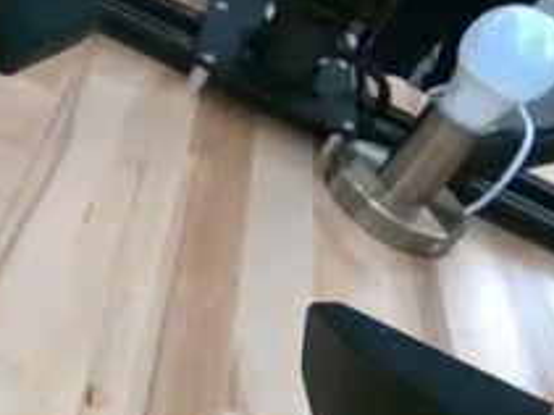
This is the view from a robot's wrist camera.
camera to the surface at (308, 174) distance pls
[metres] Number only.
0.591

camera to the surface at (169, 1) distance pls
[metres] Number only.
0.655

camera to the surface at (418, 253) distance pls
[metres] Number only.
0.577

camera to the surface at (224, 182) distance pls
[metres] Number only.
0.525

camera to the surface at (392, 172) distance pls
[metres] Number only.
0.587

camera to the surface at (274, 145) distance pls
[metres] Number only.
0.598

